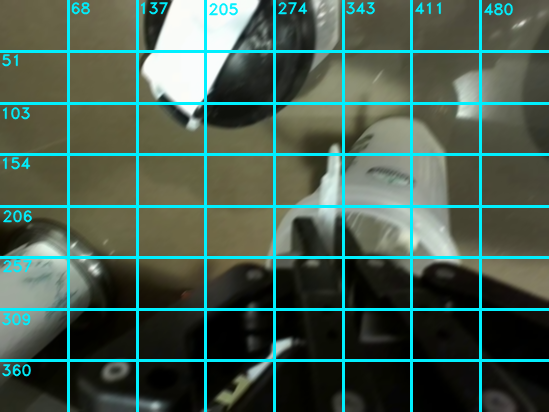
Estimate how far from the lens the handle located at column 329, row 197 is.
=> 169 mm.
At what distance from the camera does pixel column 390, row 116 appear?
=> 345 mm.
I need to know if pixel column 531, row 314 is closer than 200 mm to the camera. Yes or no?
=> Yes.
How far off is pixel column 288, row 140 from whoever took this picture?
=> 386 mm.
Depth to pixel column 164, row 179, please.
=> 462 mm.
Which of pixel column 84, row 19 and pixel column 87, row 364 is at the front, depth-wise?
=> Pixel column 87, row 364.
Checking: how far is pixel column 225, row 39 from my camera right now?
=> 189 mm.
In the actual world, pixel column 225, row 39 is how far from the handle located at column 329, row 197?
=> 87 mm.
